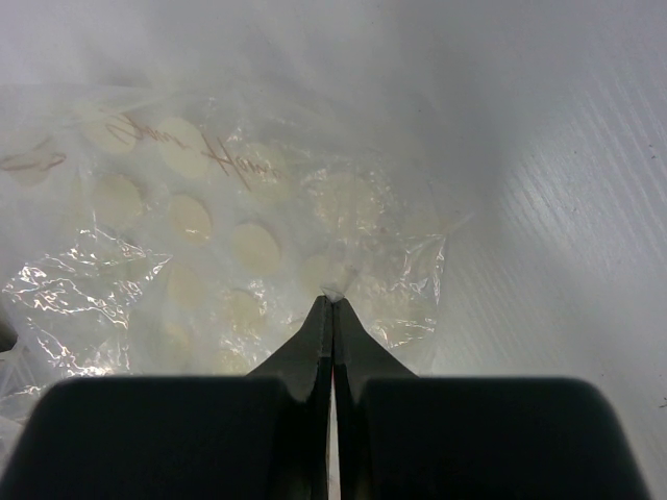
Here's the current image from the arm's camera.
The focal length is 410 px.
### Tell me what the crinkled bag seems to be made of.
It seems to be made of thin, clear plastic.

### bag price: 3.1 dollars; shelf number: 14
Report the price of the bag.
The bag's price is 3.1 dollars.

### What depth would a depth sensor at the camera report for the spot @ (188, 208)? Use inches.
8.4 inches

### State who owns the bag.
I can't tell from the photo who owns the bag.

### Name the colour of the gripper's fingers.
The gripper's fingers are black.

